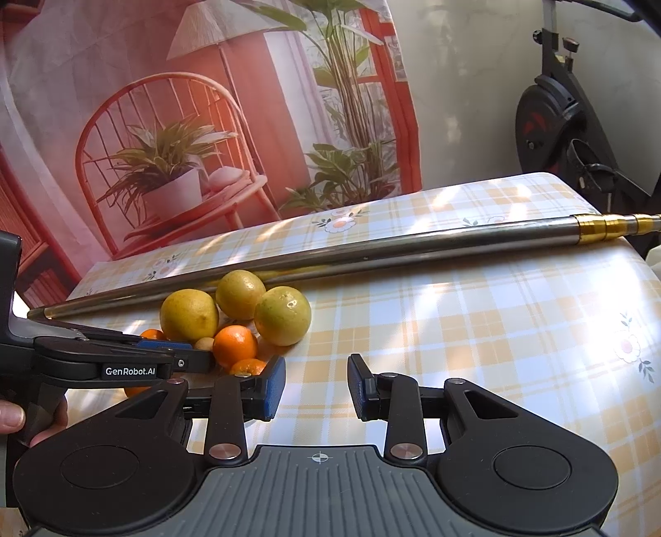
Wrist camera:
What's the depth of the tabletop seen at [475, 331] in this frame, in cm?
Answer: Approximately 20.9 centimeters.
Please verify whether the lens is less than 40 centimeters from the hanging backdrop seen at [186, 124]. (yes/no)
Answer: no
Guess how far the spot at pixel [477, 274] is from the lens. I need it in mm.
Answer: Roughly 247 millimeters from the viewpoint.
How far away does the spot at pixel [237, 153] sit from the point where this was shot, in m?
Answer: 0.664 meters.
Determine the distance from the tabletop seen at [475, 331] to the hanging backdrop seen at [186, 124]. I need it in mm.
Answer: I get 672 millimeters.
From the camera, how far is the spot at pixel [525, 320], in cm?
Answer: Maybe 19.8 centimeters.
